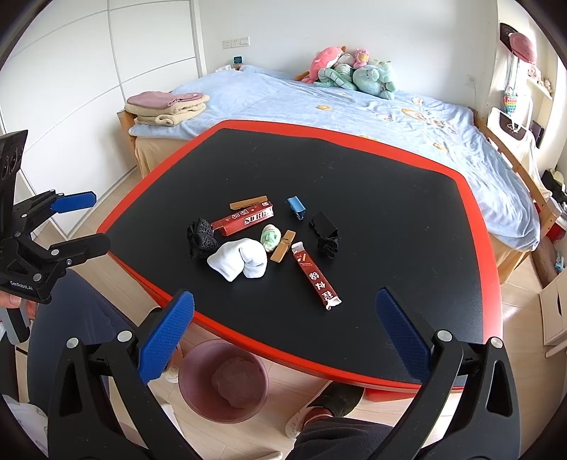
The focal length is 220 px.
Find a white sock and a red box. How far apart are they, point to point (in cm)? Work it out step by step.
White sock: pixel (239, 262), depth ≈ 23.8 cm
Red box: pixel (245, 218), depth ≈ 30.6 cm
Gap in the image plane ≈ 5.2 cm
Depth gap = 30.6 - 23.8 = 6.8 cm
Straight-line distance = sqrt(gap in the image plane^2 + depth gap^2) = sqrt(5.2^2 + 6.8^2) = 8.6 cm
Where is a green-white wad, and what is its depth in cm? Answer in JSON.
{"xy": [270, 238], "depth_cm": 27.7}
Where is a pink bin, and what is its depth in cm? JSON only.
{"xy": [222, 380], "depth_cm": 50.9}
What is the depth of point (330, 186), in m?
0.37
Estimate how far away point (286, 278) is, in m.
0.26
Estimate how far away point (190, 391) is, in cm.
37.3
